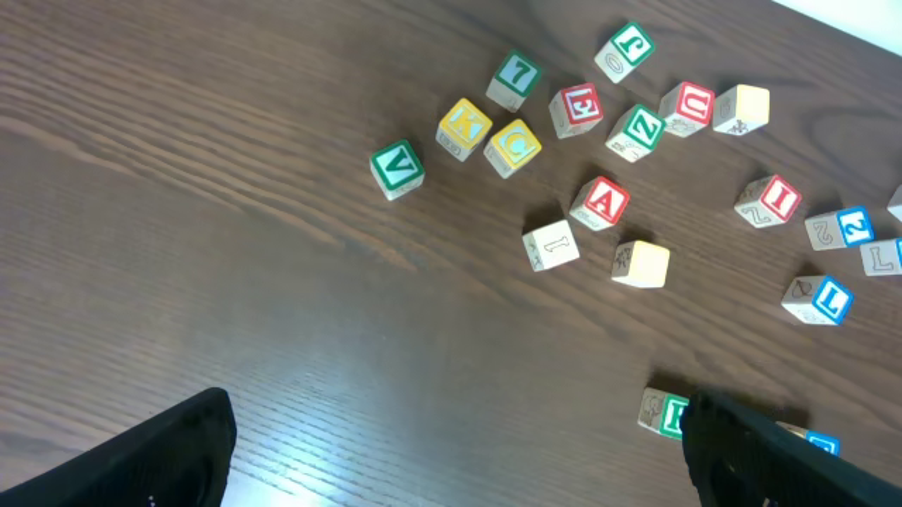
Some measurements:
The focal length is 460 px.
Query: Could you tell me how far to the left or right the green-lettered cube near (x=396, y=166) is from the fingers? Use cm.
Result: 4 cm left.
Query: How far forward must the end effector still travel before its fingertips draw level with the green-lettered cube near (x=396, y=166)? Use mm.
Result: 254 mm.
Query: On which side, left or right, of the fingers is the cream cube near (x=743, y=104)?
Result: Right.
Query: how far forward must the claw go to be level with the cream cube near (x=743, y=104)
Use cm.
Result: 32 cm.
